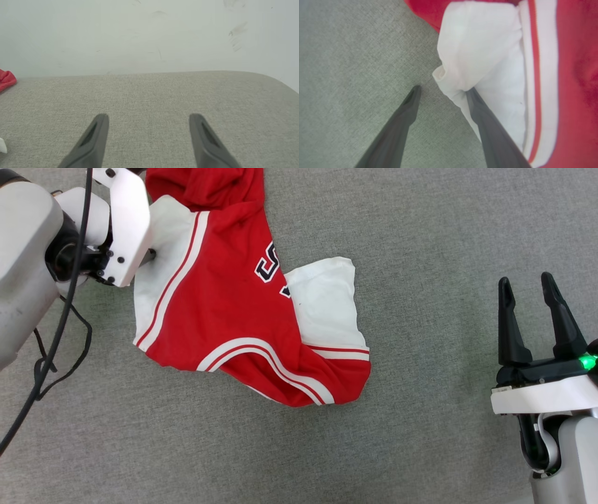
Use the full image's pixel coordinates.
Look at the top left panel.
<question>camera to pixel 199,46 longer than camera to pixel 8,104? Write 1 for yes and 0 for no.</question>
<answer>1</answer>
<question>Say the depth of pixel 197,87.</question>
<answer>Approx. 33.1 cm.</answer>
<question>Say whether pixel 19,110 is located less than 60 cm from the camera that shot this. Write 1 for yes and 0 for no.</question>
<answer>1</answer>
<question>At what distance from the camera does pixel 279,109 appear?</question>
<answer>Approx. 28.6 cm.</answer>
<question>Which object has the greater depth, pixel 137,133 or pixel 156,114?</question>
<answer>Pixel 156,114.</answer>
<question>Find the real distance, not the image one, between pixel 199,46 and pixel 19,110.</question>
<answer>Approx. 45.9 cm.</answer>
